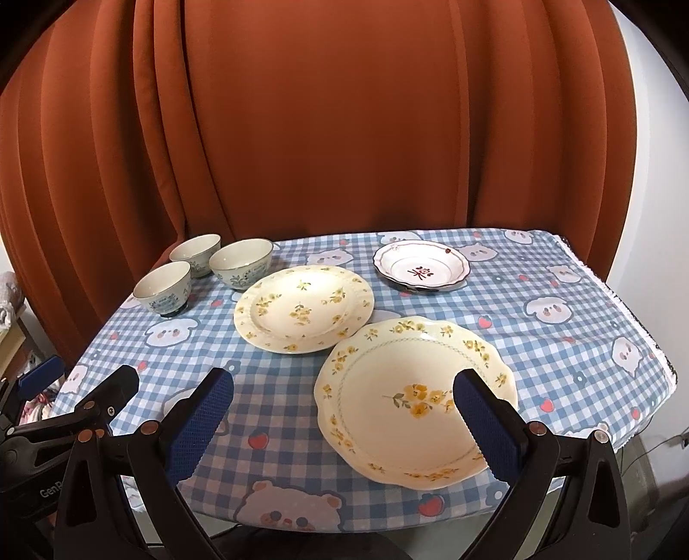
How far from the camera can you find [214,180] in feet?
1.74

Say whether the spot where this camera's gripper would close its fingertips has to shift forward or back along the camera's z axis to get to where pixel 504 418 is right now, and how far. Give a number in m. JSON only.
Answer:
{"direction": "back", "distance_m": 0.061}

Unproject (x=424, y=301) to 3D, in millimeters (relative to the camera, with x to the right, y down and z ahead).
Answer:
(132, 9, 413)

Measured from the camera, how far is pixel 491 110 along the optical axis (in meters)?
0.44

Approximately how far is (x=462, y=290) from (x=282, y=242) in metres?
0.43

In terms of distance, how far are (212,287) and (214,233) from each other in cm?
19.2

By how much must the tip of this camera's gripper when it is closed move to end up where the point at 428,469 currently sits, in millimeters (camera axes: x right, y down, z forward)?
(75, 116, 59)

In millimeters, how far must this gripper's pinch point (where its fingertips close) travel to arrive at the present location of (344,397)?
151

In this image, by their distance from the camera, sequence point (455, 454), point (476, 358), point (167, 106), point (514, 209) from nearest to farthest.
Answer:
point (455, 454) < point (476, 358) < point (167, 106) < point (514, 209)

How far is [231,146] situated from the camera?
1.594 feet

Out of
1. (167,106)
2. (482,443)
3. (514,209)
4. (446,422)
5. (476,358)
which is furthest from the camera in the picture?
(514,209)

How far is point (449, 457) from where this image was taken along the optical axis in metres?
0.20

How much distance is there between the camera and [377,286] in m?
0.46

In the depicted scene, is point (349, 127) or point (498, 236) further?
point (498, 236)

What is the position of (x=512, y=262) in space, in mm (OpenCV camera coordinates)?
(375, -74, 497)

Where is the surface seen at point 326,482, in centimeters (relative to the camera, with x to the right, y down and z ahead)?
(-1.5, 17.3, 20.1)

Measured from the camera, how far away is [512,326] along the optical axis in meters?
0.34

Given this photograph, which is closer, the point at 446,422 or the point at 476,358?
the point at 446,422

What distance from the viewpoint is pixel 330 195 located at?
1.912ft

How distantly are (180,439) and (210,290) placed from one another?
0.48 metres

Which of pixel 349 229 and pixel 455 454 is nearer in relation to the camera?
pixel 455 454

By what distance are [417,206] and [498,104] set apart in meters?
0.35

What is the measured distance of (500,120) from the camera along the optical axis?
44.3 centimetres

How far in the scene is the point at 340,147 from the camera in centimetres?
51.0

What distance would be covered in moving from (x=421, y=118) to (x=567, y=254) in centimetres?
50.3

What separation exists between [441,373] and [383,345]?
0.256 feet

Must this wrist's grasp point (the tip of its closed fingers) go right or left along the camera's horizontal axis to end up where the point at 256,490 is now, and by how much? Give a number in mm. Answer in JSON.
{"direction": "left", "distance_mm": 82}
